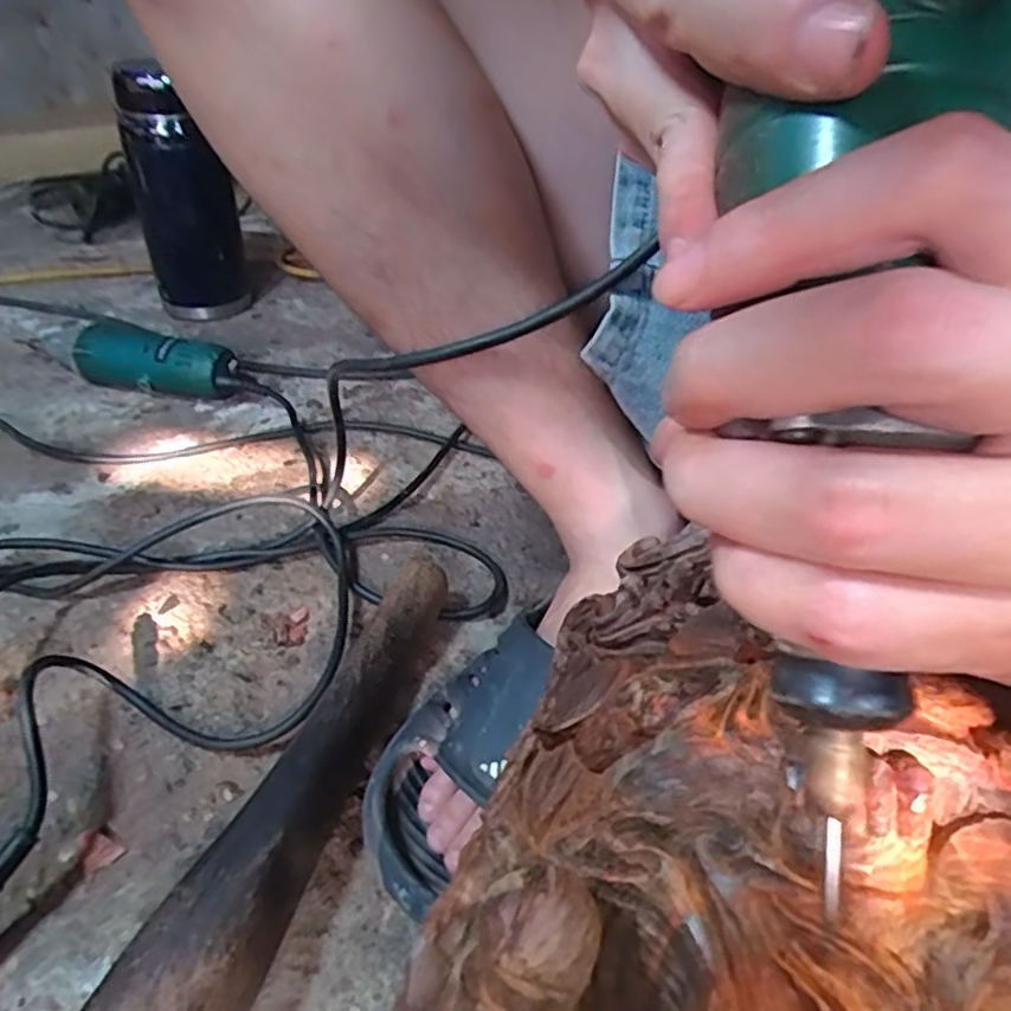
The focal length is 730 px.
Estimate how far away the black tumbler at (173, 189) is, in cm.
81.5
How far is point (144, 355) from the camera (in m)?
0.652
